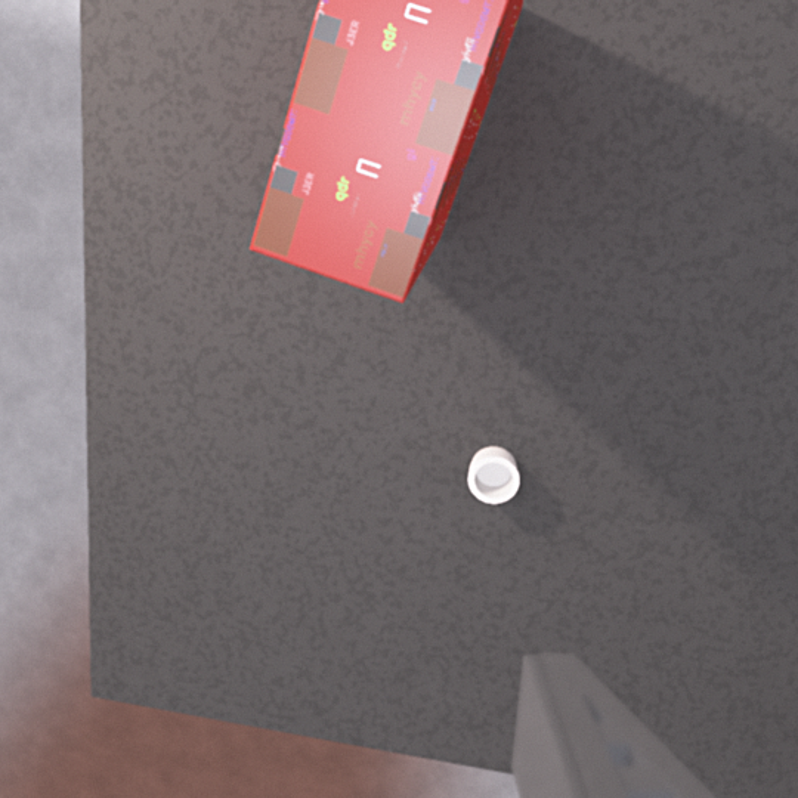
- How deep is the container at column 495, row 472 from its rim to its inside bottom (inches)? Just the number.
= 0.8
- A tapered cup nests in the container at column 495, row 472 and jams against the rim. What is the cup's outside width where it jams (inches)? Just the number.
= 1.0
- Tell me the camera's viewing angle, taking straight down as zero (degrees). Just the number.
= 18
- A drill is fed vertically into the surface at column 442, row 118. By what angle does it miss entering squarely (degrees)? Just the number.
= 0
